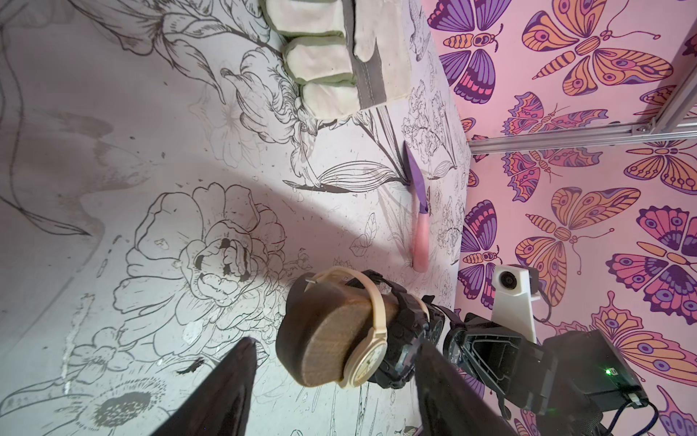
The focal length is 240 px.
For alignment with the beige watch at (367, 359), is a rightward move of the end effector required? (yes/no)
yes
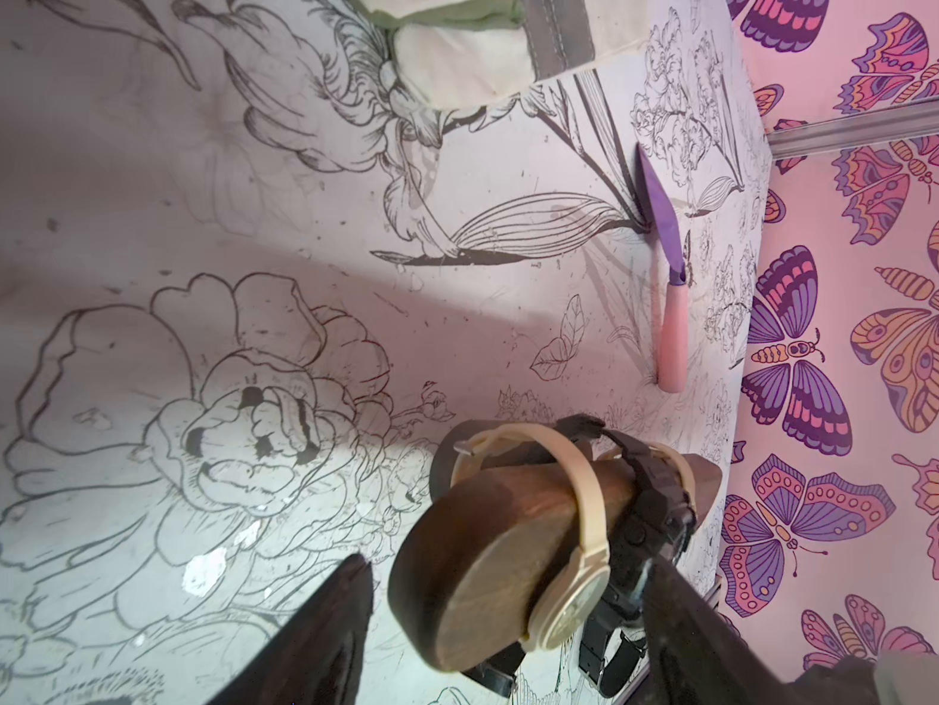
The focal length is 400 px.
For alignment with the stand at (465, 596), is a rightward move of the end effector required? (yes/no)
no
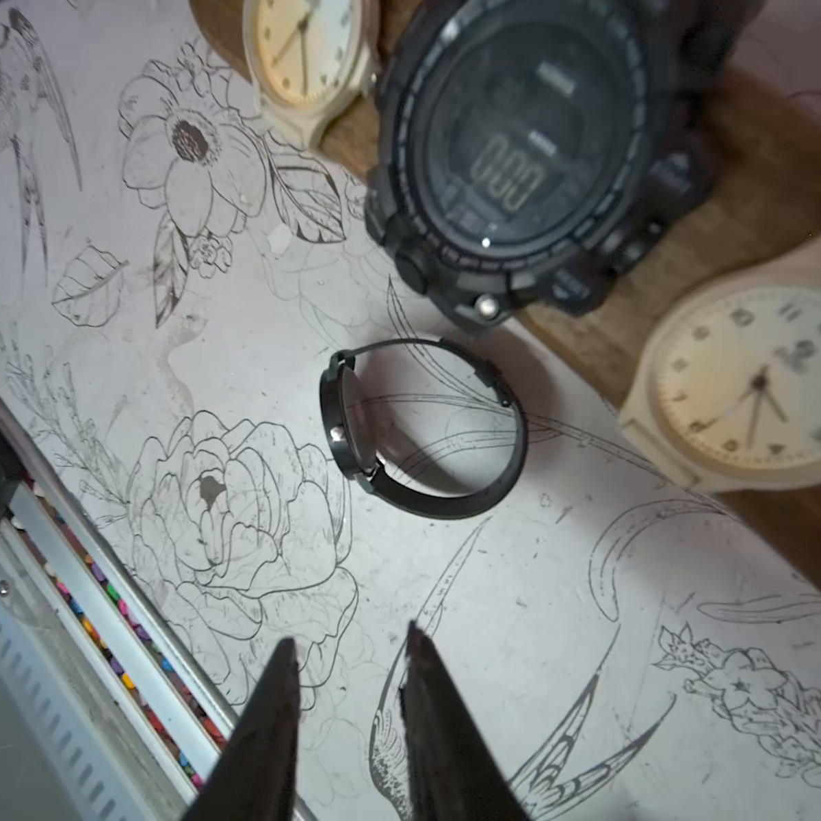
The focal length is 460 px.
For alignment with the chunky black digital watch at (516, 150), is a rightward move of the end effector required? (yes/no)
yes
